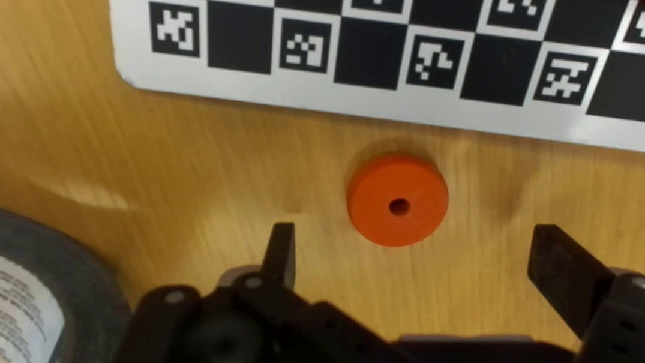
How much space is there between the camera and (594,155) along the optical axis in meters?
0.16

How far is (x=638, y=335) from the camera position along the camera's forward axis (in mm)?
87

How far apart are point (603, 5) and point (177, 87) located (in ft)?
0.43

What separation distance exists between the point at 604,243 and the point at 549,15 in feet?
0.34

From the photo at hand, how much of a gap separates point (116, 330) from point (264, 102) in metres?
0.10

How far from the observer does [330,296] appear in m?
0.19

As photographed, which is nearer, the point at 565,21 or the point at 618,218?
the point at 565,21

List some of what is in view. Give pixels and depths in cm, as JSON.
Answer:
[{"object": "light-brown wooden table", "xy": [215, 158], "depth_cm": 16.4}, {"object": "flat black-and-white checkered board", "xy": [395, 50], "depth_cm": 13.4}]

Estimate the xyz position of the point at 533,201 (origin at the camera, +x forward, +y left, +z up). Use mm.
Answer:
(171, -83, -8)

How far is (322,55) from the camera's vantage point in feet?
0.45

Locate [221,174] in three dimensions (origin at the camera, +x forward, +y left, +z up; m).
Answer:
(0.167, 0.038, 0.003)

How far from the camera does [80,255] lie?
0.567ft

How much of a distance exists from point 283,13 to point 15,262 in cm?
12.8

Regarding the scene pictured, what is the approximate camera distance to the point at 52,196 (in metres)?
0.17

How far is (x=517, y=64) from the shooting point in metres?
0.13

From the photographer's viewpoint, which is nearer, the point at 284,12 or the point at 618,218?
the point at 284,12

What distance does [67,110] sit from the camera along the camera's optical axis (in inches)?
6.17
